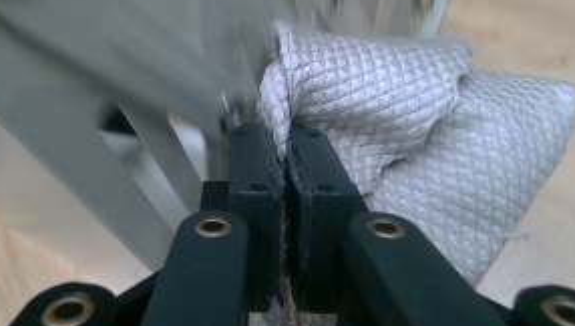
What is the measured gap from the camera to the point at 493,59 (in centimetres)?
22.4

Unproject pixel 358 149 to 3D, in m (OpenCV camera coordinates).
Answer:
(0.019, -0.004, 0.120)

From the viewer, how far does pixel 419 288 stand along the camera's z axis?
0.061 meters

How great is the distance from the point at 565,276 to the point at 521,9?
146 mm

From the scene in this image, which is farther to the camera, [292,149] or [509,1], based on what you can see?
[509,1]

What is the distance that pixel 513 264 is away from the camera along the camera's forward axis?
0.167 m

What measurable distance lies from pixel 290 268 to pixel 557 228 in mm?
127

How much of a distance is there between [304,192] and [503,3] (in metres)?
0.218

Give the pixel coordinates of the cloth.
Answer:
[435,135]

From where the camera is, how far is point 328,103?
112mm

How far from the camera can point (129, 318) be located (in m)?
0.063

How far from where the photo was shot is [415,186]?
0.120 meters

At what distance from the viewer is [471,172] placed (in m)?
0.115

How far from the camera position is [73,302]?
0.195 feet

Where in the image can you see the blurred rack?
(15, 25)

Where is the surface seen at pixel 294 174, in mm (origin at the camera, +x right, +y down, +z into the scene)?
(1, 2, 90)

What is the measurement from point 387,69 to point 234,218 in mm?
62

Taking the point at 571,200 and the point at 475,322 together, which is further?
the point at 571,200

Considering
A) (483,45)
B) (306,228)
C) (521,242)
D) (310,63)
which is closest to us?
(306,228)
